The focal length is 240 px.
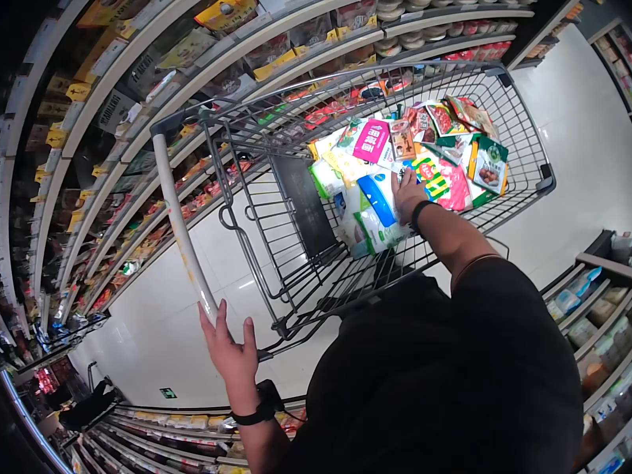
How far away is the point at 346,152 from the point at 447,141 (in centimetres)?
29.1

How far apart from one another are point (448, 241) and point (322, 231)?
0.356 m

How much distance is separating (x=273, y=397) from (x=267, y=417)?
5.3 centimetres

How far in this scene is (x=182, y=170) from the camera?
957mm

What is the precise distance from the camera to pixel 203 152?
3.088 feet

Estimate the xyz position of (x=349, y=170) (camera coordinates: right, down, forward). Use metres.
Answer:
(0.093, -0.185, 0.656)

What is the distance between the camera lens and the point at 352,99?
1020 millimetres

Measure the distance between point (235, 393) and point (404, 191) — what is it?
56.5 centimetres

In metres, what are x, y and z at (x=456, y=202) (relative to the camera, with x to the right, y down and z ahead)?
(0.398, -0.103, 0.601)

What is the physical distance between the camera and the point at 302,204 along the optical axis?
589 millimetres

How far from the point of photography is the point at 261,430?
0.308 metres

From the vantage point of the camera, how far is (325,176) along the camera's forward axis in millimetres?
705

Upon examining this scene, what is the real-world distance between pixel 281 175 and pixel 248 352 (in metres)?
0.392

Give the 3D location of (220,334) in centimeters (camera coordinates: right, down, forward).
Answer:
(-16.2, 16.1, 36.0)

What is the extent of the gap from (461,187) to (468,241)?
0.403 metres

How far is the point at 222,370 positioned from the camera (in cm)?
33.9

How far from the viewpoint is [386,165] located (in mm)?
617

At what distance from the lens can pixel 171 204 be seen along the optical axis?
0.376m
